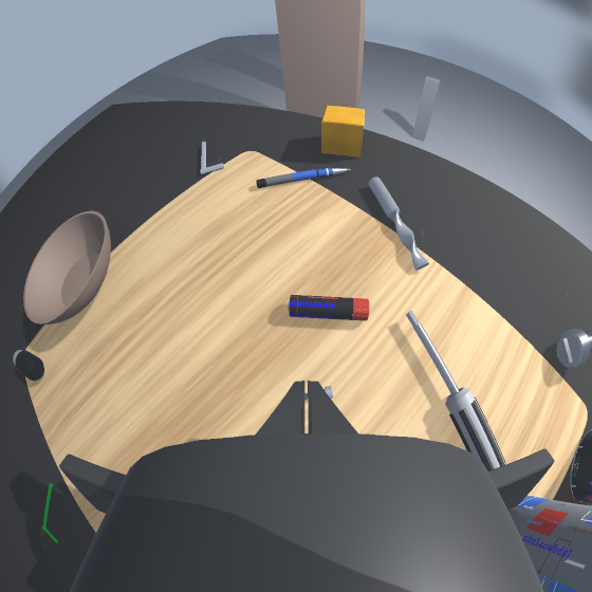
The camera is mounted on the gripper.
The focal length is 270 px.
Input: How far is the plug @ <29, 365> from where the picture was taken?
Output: 14.9 centimeters.
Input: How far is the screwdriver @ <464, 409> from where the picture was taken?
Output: 12.7 centimeters.
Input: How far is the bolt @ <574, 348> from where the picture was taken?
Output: 12.7 centimeters.
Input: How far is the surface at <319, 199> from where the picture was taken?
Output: 22.4 centimeters.
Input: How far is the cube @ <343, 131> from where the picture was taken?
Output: 22.5 centimeters.
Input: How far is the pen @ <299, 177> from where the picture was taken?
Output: 23.0 centimeters.
